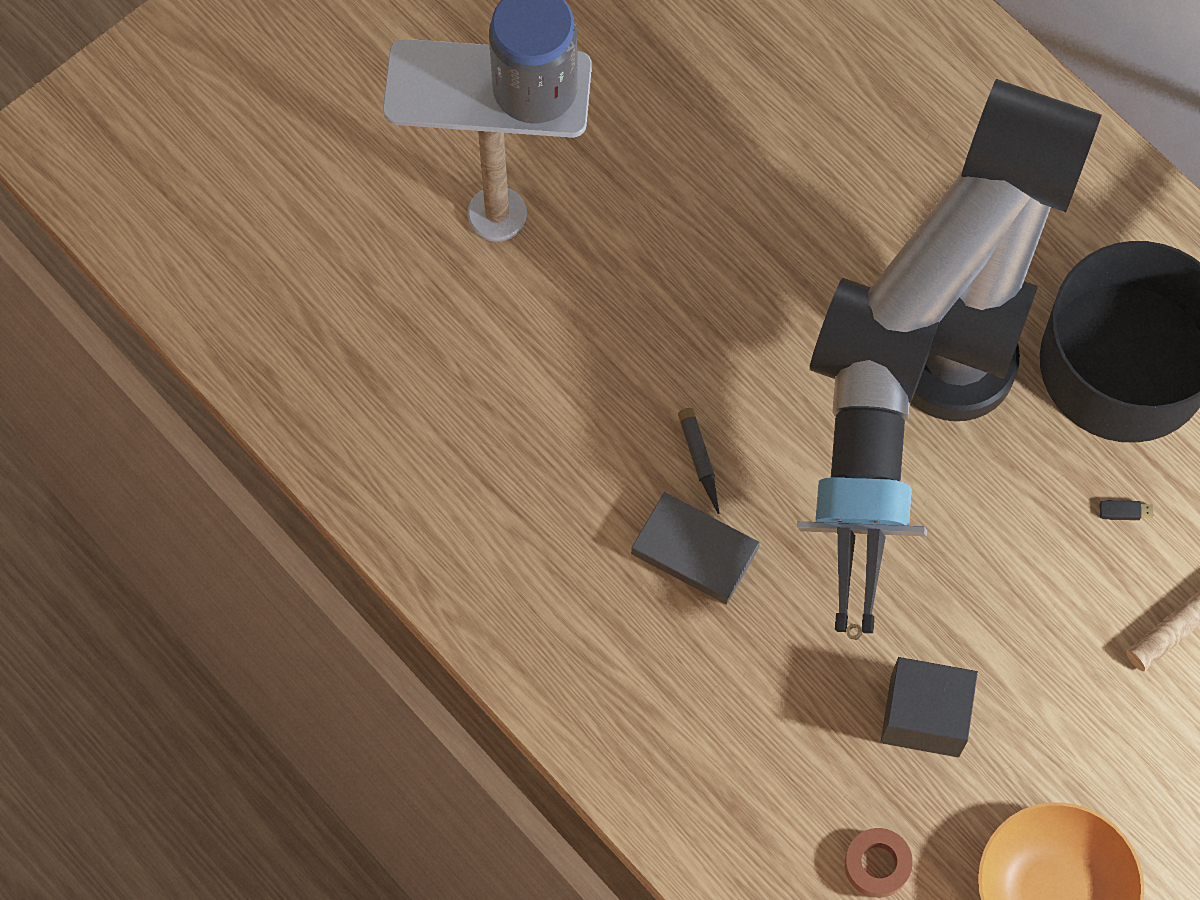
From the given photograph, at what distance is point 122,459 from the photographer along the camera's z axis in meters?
2.52

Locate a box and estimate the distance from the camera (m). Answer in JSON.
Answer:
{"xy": [929, 707], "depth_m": 2.387}

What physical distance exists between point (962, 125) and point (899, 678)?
597mm

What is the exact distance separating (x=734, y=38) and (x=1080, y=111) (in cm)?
48.6

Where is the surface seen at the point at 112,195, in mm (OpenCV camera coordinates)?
(-480, -250, 2631)

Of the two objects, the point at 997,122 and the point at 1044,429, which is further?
the point at 1044,429

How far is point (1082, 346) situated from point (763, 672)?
451 mm

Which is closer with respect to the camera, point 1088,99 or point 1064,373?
point 1064,373

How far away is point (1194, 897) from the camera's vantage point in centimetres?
239.2

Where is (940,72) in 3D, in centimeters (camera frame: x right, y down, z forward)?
(34.1, -37.9, 268.1)

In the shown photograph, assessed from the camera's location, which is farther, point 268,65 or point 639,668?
point 268,65

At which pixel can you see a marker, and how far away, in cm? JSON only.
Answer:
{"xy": [699, 453], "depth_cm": 252.2}

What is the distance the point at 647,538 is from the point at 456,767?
1.473 feet

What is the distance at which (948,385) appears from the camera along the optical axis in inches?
99.44

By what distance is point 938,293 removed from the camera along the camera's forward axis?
2.38 metres

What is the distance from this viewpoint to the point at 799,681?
8.073ft

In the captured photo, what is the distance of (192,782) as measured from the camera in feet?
10.87

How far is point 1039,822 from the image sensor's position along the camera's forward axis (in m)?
2.39

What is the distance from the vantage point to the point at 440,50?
238.6cm
